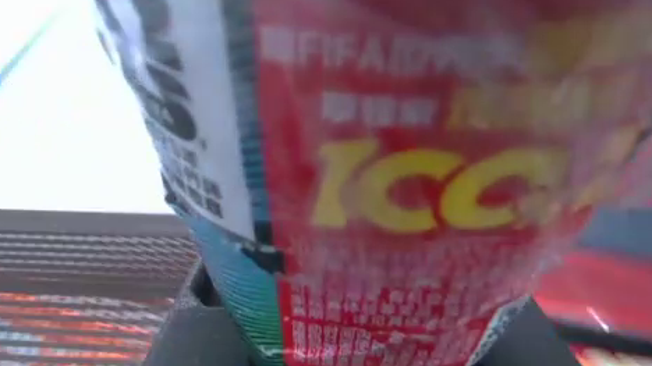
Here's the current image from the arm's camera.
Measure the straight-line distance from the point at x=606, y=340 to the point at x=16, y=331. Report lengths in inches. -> Just about 16.8 in.
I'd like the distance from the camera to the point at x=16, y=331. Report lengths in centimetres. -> 35.4 cm from the camera.
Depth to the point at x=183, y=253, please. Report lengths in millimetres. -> Approximately 352 mm.
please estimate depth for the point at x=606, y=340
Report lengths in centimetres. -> It's about 26.5 cm away.
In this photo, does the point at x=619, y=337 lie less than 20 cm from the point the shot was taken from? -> No.
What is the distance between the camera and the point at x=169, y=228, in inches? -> 13.6 in from the camera.
